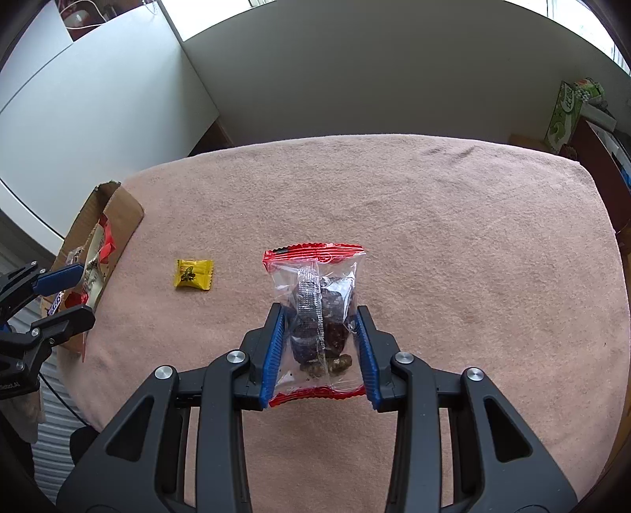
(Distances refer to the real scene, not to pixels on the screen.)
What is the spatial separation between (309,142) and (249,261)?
0.154m

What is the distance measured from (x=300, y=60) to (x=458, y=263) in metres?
0.637

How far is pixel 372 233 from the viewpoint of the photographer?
185 millimetres

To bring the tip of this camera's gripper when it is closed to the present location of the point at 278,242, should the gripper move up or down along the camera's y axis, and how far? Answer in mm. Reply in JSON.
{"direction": "up", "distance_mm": 42}

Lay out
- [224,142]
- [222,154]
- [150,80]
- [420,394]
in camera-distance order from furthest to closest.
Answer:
[224,142], [150,80], [222,154], [420,394]

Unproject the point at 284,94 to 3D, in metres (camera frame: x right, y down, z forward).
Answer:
(-0.096, -0.456, 0.609)

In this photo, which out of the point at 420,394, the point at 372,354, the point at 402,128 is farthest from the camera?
the point at 402,128

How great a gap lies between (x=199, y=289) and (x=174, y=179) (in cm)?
20.6

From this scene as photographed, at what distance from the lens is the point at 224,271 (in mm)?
203

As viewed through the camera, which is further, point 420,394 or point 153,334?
point 153,334

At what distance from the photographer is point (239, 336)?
0.169 meters

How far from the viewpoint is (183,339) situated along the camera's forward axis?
0.177 meters

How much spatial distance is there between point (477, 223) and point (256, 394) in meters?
0.190

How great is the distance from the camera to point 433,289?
5.95 inches

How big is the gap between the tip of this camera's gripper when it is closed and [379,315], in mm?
47

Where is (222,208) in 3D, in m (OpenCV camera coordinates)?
(-0.101, -0.043, 0.244)

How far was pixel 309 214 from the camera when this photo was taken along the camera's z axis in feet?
0.686

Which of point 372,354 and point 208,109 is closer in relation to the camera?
point 372,354

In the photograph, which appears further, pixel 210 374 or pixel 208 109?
pixel 208 109

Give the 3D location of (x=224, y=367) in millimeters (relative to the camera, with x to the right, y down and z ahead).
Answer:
(-30, 39, 69)

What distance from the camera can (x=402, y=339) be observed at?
0.141 metres

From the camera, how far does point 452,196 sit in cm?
18.2

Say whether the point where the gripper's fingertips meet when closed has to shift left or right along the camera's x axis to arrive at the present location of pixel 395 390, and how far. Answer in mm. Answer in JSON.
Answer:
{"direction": "right", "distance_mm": 24}

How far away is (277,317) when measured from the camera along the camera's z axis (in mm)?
99

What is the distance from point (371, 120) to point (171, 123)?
581 millimetres

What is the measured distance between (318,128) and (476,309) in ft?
2.347

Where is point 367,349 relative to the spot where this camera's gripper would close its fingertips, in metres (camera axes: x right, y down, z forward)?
(0.017, 0.000, -0.046)
